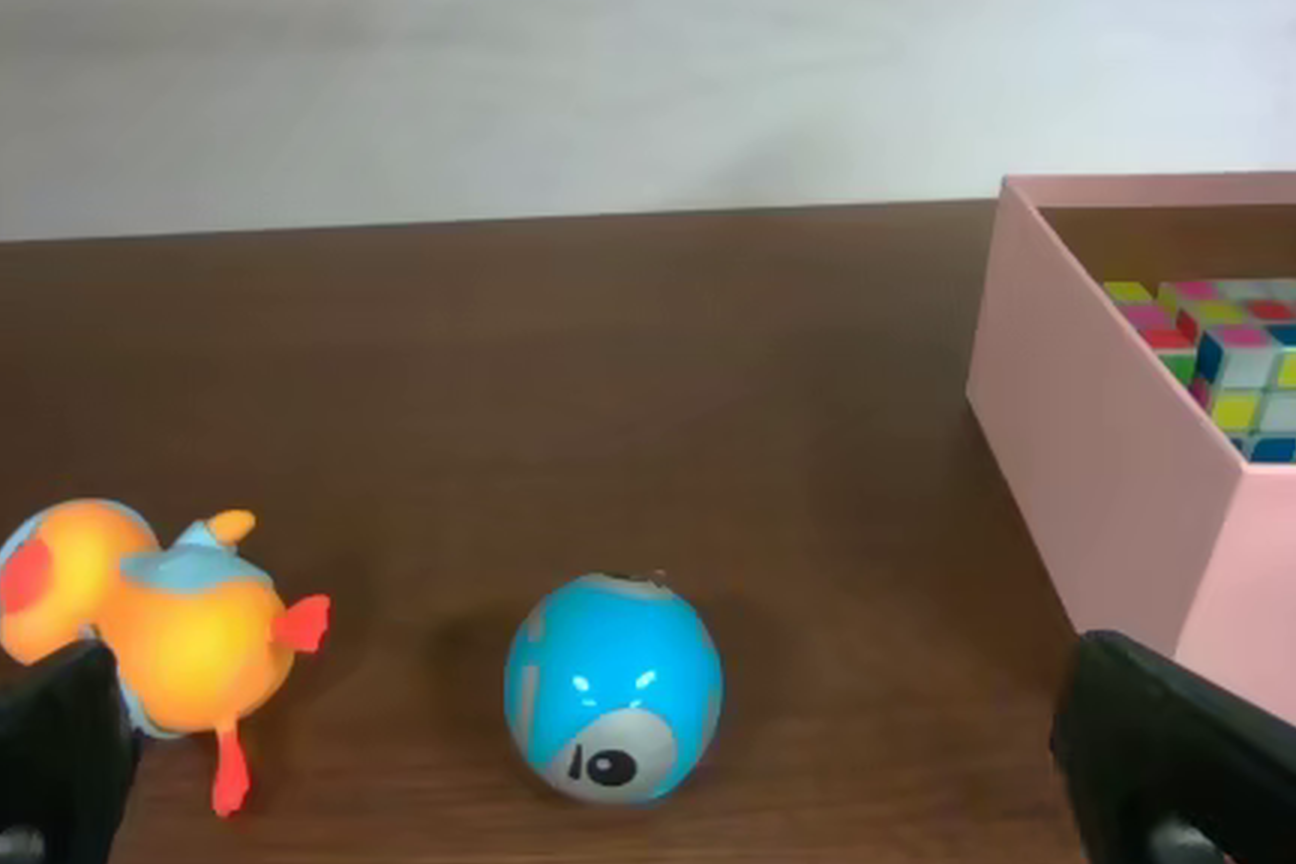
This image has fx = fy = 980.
In a pixel editor, which arrow, left or right, would you hold to drag a marker placed on the ball located at (613, 682) over to the duck located at (151, 628)? Answer in JSON. Answer: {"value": "left"}
If this photo were rotated 180 degrees, would the duck located at (151, 628) end up to the right or left of the ball located at (613, 682)? Answer in JSON. Answer: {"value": "right"}
